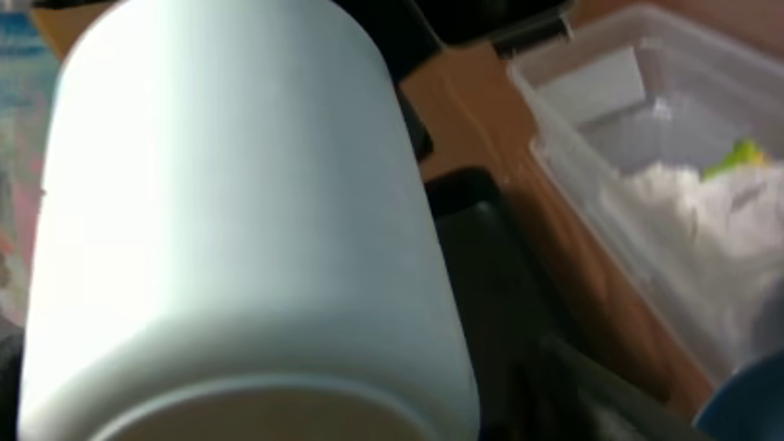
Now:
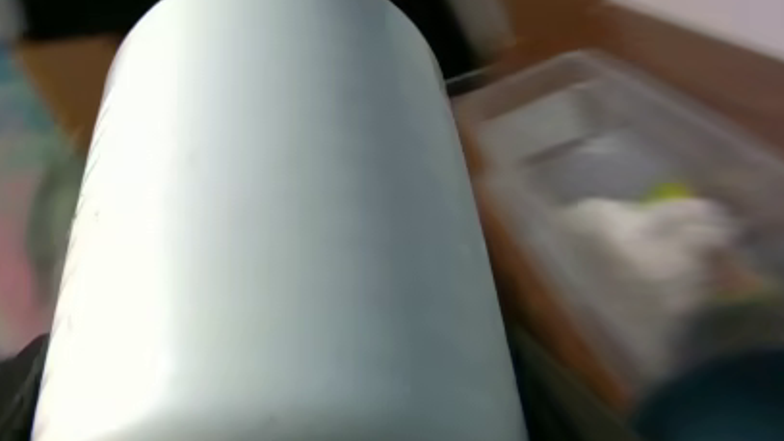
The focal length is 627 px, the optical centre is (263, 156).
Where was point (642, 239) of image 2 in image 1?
[716, 208]
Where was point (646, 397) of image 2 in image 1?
[733, 383]
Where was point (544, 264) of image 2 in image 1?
[604, 236]
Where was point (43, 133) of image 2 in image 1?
hidden
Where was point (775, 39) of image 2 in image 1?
out of view
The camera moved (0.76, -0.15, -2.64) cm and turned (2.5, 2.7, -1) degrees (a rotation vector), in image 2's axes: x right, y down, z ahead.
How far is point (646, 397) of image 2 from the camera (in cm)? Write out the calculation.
In image 1: (733, 383)
Lens distortion: small
With the camera's turn undone = (733, 383) rotated by (-2.5, -2.7, 1) degrees = (692, 414)
Shift in x = 692 - 646 = 46 px
Pixels from centre = 692 - 263 = 429 px
Depth = (focal length * move right - pixels from centre * move ahead) / shift = (627 * 0.76 - 429 * (-2.64)) / 46 = (476.52 - (-1132.56)) / 46 = 1609.08 / 46 = 35.0 cm
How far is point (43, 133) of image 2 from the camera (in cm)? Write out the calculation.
In image 1: hidden, so can't triangulate
Depth ~ 95.6 cm
